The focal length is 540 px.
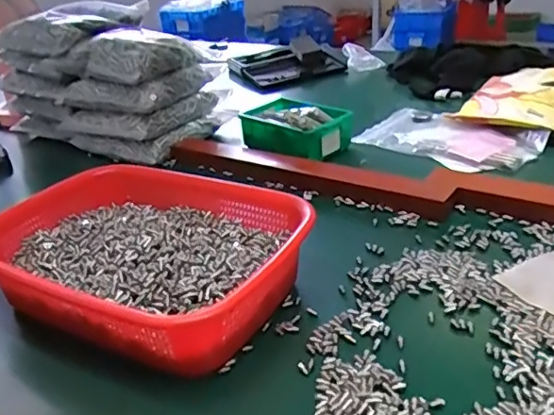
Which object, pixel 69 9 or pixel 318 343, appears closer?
pixel 318 343

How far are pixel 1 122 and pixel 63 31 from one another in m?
0.362

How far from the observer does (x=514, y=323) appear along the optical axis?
43.6 cm

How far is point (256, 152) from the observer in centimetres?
80.5

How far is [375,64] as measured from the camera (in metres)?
1.151

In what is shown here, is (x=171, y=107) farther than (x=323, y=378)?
Yes

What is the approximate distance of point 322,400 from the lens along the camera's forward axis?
37.7cm

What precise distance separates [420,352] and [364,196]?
24.9 cm

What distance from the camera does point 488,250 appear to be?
20.92 inches

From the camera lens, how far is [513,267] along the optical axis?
0.500 m

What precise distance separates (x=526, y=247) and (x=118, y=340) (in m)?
0.382

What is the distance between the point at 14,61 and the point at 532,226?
804 millimetres

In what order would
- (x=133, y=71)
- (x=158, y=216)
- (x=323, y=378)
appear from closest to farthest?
(x=323, y=378) < (x=158, y=216) < (x=133, y=71)

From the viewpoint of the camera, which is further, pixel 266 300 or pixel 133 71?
pixel 133 71

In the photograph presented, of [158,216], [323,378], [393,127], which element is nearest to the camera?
[323,378]

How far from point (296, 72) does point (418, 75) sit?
26.3cm

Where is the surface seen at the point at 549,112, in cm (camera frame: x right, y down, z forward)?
(40.2, -14.0, 82.7)

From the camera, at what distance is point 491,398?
1.223 feet

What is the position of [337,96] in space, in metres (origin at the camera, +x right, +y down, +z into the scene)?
(0.123, -0.228, 1.124)

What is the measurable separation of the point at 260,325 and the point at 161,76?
457 millimetres

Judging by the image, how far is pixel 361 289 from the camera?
49.1 centimetres

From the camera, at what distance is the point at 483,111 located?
864 millimetres

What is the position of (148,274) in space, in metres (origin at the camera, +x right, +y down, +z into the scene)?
(-0.107, 0.056, 0.445)
